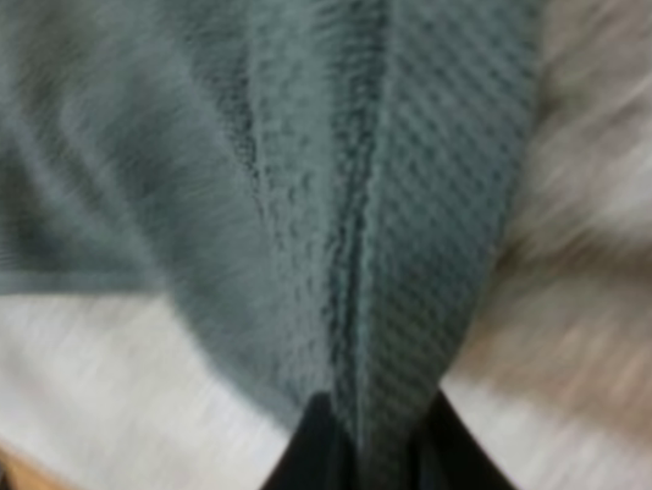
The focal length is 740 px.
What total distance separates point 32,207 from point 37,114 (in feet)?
0.138

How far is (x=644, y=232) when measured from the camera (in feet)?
0.371

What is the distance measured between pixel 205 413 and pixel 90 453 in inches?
4.30

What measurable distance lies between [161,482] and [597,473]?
18.3 cm

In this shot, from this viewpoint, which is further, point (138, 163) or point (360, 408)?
point (138, 163)

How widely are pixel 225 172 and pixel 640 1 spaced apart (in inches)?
4.21

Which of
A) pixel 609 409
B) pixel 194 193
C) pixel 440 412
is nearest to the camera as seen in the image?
pixel 440 412

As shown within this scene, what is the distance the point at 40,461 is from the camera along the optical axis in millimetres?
365

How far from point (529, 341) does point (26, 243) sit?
209 millimetres

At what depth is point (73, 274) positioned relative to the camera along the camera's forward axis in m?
0.266

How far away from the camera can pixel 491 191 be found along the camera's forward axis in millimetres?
117

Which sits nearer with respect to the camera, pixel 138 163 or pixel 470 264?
pixel 470 264

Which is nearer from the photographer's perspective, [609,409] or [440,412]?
[440,412]

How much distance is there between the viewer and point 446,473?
8.3 cm

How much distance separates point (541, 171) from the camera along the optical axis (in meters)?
0.121

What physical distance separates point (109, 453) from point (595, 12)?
258 mm

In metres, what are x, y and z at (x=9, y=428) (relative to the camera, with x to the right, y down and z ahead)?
(-0.163, 0.094, 0.385)

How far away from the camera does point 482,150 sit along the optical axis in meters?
0.116

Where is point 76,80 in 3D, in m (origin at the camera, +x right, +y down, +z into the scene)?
(-0.072, -0.047, 0.219)

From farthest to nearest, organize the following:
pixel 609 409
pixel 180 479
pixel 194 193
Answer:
pixel 180 479 > pixel 194 193 > pixel 609 409

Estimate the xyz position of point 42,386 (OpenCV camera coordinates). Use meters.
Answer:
(-0.125, 0.062, 0.330)

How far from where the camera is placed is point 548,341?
0.132m

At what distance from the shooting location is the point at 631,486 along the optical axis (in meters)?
0.130
